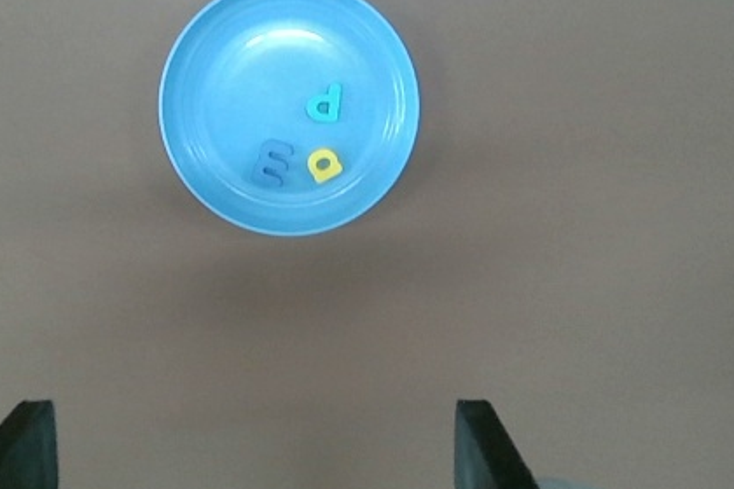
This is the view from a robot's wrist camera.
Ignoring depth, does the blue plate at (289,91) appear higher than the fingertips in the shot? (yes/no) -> Yes
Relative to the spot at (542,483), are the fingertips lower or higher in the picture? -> Higher
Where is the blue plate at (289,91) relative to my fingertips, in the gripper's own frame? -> 0.001 meters right, 0.083 meters up, 0.378 meters forward
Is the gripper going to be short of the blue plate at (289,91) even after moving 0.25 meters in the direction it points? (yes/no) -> Yes
